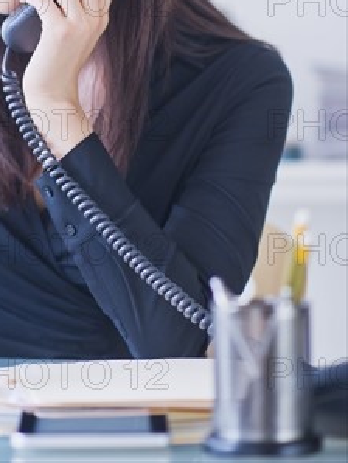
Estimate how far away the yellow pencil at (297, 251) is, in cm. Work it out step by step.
Opposite edges: (302, 211), (294, 300)
Actual size across the view ≈ 7.8 cm
Size in the image = √((302 - 294)² + (300 - 211)²) = 89 px
Focal length ≈ 2370 px
Distance = focal length · actual size / size in the image = 2370 · 7.8 / 89 = 207.7 cm
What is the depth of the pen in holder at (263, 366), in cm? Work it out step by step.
Opposite edges: (267, 298), (263, 455)
Actual size across the view ≈ 13.5 cm
Size in the image = √((267 - 263)² + (455 - 298)²) = 157 px
Distance = focal length · actual size / size in the image = 2370 · 13.5 / 157 = 203.8 cm
